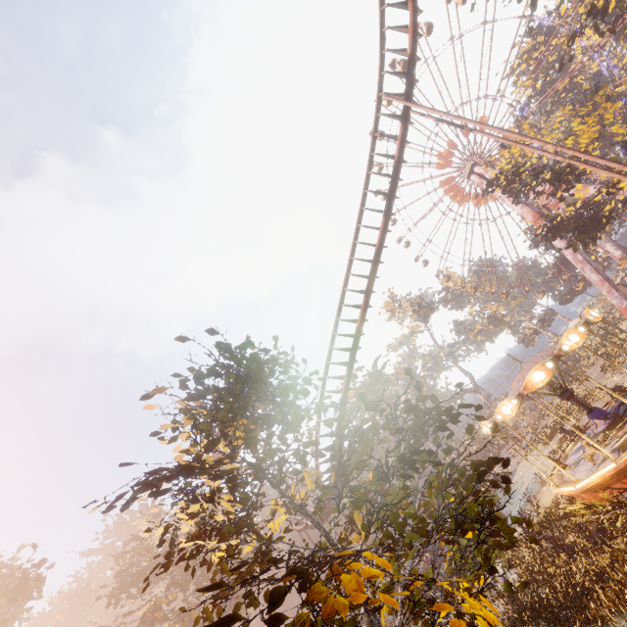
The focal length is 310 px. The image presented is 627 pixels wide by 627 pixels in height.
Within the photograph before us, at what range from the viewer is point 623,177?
11297mm

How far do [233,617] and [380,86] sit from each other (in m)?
18.7

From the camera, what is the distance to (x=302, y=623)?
2.20 meters

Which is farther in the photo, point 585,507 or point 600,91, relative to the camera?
point 600,91

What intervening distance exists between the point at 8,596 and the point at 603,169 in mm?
34453

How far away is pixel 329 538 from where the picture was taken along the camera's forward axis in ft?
15.9

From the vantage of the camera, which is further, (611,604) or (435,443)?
(611,604)

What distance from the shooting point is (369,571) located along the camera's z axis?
285cm

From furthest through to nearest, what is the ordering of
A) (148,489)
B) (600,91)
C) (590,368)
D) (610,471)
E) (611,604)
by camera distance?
(590,368)
(600,91)
(610,471)
(611,604)
(148,489)

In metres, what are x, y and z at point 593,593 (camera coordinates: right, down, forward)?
(7.24, 7.24, 8.11)

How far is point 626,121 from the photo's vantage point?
23812mm

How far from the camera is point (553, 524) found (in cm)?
1522

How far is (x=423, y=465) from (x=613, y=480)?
12.6 metres

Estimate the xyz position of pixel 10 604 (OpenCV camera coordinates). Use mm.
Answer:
(-16714, 16066, 17281)

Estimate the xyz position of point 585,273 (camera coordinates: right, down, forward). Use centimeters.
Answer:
(3442, -502, 3969)

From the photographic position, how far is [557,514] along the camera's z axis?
15.9 m

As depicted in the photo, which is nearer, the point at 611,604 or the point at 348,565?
the point at 348,565

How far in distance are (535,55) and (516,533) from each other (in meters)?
73.3

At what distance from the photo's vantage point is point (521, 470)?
28609mm

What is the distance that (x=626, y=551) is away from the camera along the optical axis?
7734 millimetres

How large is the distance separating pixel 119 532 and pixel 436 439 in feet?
305

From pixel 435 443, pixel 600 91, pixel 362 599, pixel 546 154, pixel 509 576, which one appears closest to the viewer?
pixel 362 599

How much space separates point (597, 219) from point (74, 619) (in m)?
82.9
